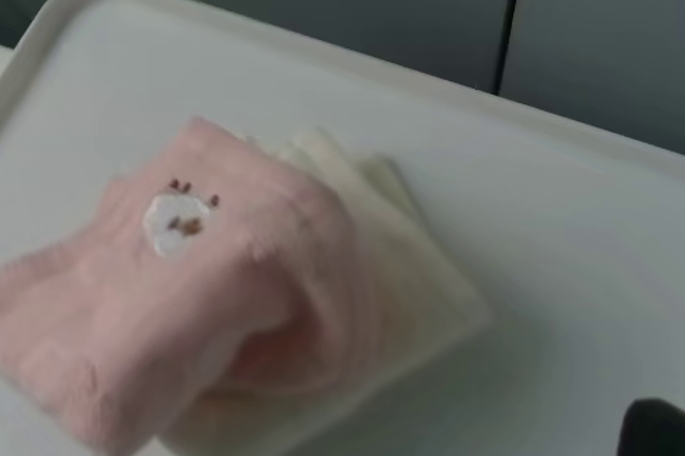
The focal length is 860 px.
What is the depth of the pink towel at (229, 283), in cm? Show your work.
Real size ~ 12.5 cm
Endpoints: (54, 415), (339, 202)
Apparent size = sqrt((339 - 54)**2 + (415 - 202)**2) = 356 px
Depth = focal length * real size / apparent size = 860 * 12.5 / 356 = 30.2 cm
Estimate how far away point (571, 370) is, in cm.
36.1
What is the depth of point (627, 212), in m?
0.381
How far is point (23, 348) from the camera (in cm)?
31.7
